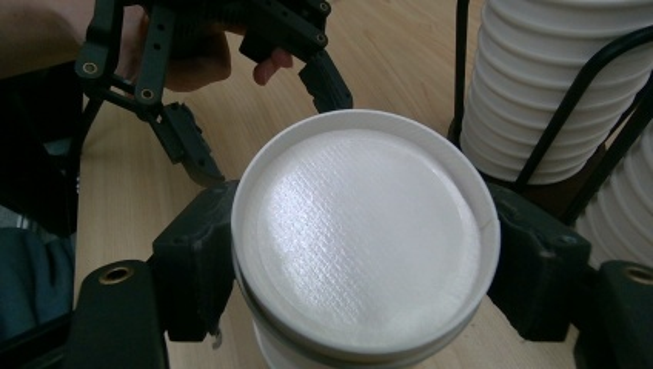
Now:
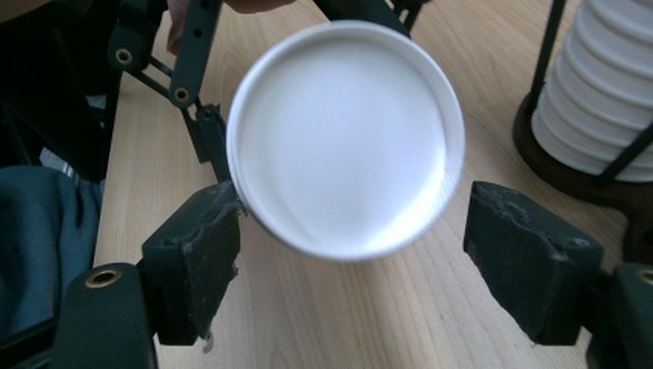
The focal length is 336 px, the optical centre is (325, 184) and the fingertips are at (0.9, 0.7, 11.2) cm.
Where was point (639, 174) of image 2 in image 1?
[545, 176]
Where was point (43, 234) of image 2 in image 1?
[18, 297]
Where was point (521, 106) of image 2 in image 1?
[450, 126]
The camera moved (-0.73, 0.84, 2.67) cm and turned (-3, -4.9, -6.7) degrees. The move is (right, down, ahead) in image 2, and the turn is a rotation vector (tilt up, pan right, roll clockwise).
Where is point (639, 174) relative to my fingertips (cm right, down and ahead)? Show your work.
In image 1: (545, 176)
Lens distortion: small
With the camera's turn undone = (545, 176) rotated by (3, 4.9, 6.7) degrees = (589, 186)
Shift in x = 589 - 639 = -50 px
Pixels from centre = 589 - 325 = 264 px
Depth = (focal length × move right - pixels from centre × move ahead) / shift = (336 × (-0.73) - 264 × 2.67) / (-50) = (-245.28 - 704.88) / (-50) = -950.16 / (-50) = 19.0 cm
Right of the camera ≈ 18.0 cm
Down from the camera ≈ -0.6 cm
From the fingertips = (right, down, depth) - fingertips = (18.0, -0.6, 19.0) - (0.9, 0.7, 11.2) = (17.1, -1.3, 7.8) cm
Between the fingers? no
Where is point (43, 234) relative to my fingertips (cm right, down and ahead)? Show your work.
In image 1: (18, 297)
Lens distortion: small
With the camera's turn undone = (18, 297) rotated by (3, 4.9, 6.7) degrees = (61, 239)
Shift in x = 61 - 43 = 18 px
Pixels from centre = 61 - 325 = -264 px
Depth = (focal length × move right - pixels from centre × move ahead) / shift = (336 × (-0.73) - (-264) × 2.67) / 18 = (-245.28 - (-704.88)) / 18 = 459.6 / 18 = 25.5 cm
Right of the camera ≈ -21.6 cm
Down from the camera ≈ 3.9 cm
From the fingertips = (right, down, depth) - fingertips = (-21.6, 3.9, 25.5) - (0.9, 0.7, 11.2) = (-22.5, 3.2, 14.3) cm
Between the fingers? no
